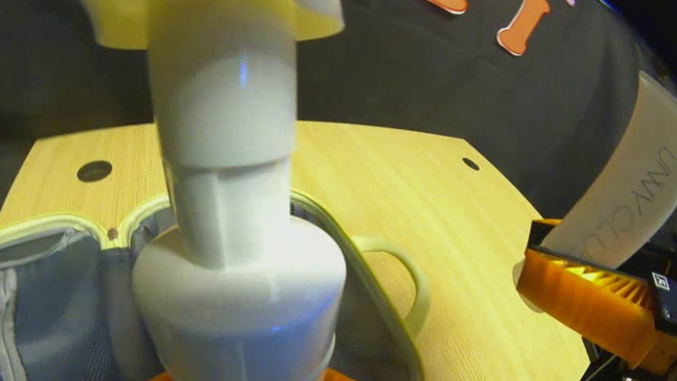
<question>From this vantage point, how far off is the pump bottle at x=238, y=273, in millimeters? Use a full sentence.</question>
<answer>From the lens, the pump bottle at x=238, y=273 is about 65 mm away.</answer>
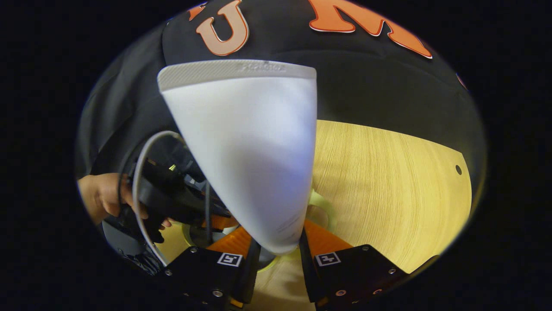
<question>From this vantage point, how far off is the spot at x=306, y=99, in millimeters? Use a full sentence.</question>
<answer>From the lens, the spot at x=306, y=99 is about 56 mm away.</answer>
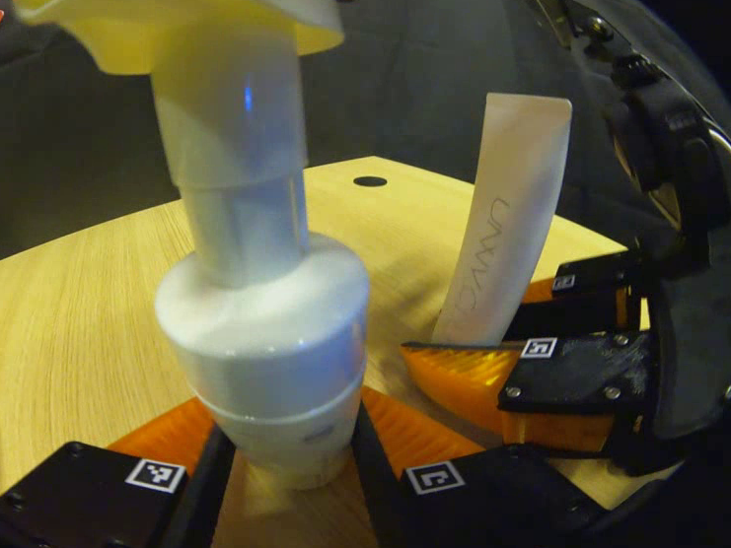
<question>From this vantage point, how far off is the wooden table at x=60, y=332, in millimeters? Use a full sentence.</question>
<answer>From the lens, the wooden table at x=60, y=332 is about 181 mm away.</answer>
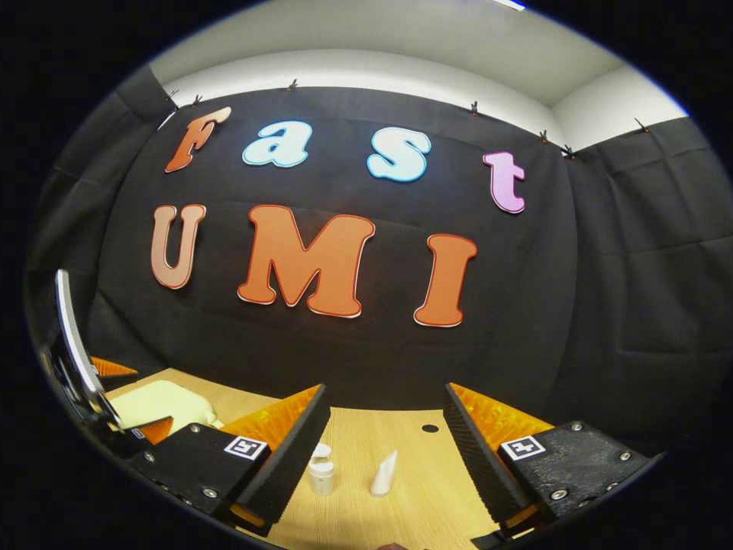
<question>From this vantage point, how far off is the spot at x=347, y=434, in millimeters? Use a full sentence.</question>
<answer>From the lens, the spot at x=347, y=434 is about 553 mm away.</answer>
